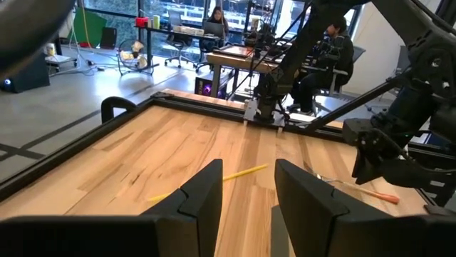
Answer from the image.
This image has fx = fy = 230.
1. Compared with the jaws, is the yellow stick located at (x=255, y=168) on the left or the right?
right
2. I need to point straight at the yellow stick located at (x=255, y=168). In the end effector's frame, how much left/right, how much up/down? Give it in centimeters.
4.6 cm to the right; 19.8 cm down
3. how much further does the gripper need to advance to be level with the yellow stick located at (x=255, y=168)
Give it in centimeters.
35.6 cm
